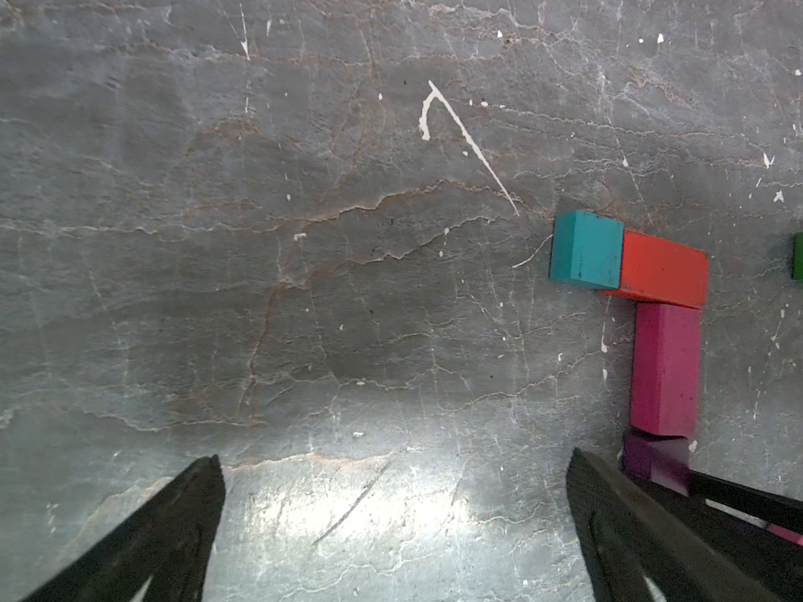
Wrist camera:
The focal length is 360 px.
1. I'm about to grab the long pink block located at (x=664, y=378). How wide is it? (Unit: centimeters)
3.2 cm.
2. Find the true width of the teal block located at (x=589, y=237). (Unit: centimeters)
3.3 cm.
